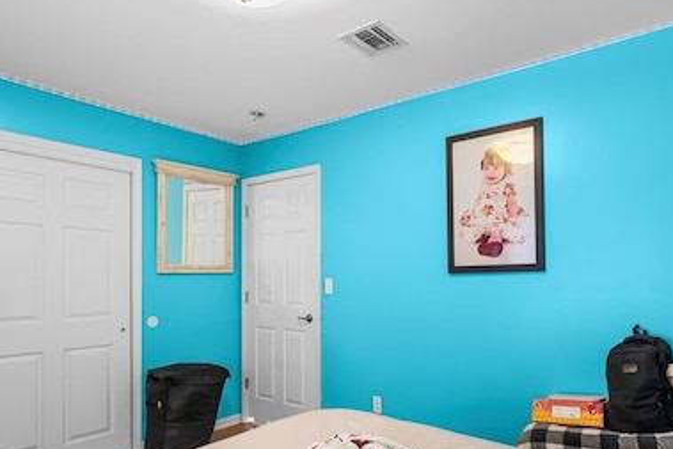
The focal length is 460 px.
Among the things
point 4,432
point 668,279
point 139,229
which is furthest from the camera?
point 139,229

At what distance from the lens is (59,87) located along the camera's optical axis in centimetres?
327

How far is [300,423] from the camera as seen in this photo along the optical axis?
75.2 inches

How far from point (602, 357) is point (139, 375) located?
3.12 meters

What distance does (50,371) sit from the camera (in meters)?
3.16

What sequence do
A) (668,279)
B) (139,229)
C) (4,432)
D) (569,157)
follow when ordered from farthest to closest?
(139,229) > (4,432) > (569,157) > (668,279)

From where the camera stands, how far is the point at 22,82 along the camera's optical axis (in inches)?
126

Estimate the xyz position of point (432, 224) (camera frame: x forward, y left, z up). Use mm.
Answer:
(3006, -650, -9)

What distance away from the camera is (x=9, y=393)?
299 centimetres

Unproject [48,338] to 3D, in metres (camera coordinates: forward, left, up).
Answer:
(3.17, 1.80, -0.75)

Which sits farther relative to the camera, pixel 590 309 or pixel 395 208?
pixel 395 208

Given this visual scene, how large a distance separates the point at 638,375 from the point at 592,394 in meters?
0.39

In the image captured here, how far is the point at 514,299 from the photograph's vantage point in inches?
102

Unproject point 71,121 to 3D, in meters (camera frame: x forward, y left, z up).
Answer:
(3.40, 1.70, 0.65)

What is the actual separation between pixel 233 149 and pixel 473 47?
2.49 meters

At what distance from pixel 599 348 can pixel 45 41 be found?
3257mm

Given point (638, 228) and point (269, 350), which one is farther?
point (269, 350)

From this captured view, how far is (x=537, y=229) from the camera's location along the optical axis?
2516mm

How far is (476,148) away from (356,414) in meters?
1.74

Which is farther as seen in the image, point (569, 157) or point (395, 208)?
point (395, 208)

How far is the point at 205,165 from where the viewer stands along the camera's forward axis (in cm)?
412

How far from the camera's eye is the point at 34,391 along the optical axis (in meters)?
3.09

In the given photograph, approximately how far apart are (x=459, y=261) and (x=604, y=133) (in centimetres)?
109
